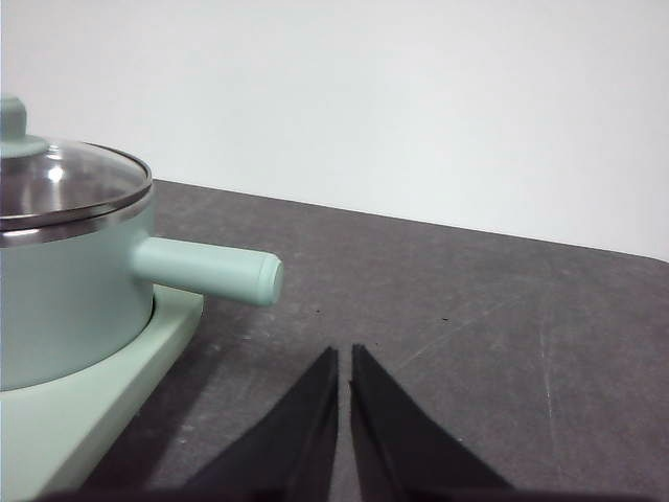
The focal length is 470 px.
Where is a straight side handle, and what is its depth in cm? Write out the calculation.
Pixel: (210, 270)
Edges: (131, 257), (281, 282)
Apparent size = √((281 − 131)² + (282 − 257)²) = 152 px
Actual size ≈ 8.4 cm
Distance from the camera = focal length × actual size ÷ apparent size = 470 × 8.4 ÷ 152 = 26.0 cm
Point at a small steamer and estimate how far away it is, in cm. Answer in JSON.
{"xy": [66, 292], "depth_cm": 23.7}
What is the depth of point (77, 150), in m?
0.307
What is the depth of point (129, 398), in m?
0.257
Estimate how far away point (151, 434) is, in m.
0.293
